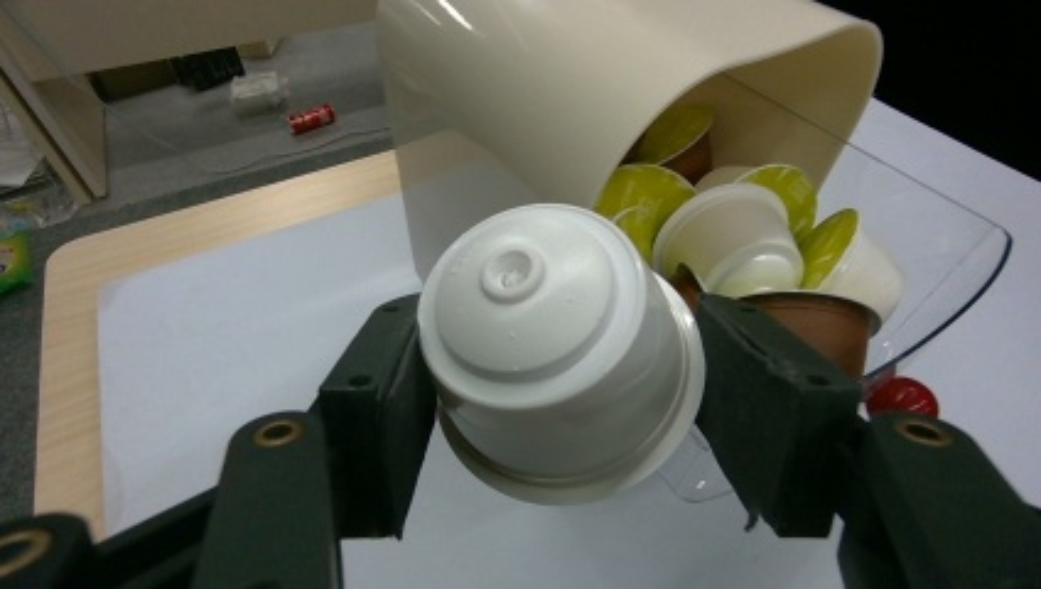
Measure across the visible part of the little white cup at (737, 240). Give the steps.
Real size ~ 4.5 cm
Endpoints: (656, 240), (794, 240)
Size in pixels = 794 - 656 = 138 px
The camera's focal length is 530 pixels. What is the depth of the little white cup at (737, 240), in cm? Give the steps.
Distance from the camera = focal length * real size / size in pixels = 530 * 4.5 / 138 = 17.3 cm
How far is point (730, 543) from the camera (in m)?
0.256
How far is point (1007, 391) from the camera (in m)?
0.318
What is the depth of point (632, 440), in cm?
8.5
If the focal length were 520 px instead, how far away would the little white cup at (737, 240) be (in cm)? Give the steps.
Distance from the camera = focal length * real size / size in pixels = 520 * 4.5 / 138 = 17.0 cm
